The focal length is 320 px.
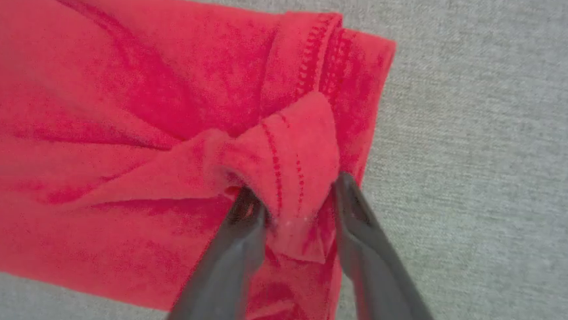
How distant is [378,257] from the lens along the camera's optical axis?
0.068m

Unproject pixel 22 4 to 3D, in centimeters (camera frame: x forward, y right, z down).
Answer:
(11.0, -9.3, -5.5)

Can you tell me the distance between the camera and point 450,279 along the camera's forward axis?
115 millimetres

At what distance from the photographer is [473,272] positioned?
0.114 meters

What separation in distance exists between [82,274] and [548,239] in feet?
0.577

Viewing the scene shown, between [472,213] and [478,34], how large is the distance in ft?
0.200

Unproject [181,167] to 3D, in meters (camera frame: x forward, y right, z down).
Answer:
(0.106, -0.033, 0.002)

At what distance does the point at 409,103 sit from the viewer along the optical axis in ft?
0.362

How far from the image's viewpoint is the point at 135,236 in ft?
0.411

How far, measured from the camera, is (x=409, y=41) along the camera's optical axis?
10.9 centimetres

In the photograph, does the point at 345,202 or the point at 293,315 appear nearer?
the point at 345,202

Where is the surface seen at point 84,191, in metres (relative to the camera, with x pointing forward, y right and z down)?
(0.122, -0.075, 0.012)

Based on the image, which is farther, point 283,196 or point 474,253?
point 474,253

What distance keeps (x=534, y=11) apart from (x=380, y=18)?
51mm

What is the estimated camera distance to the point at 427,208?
4.46 inches

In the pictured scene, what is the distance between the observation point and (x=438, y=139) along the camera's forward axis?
0.362 feet

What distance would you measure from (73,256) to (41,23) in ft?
0.294

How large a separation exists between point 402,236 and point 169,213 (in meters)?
0.085

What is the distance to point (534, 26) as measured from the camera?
103 mm

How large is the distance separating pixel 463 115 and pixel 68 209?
5.85 inches
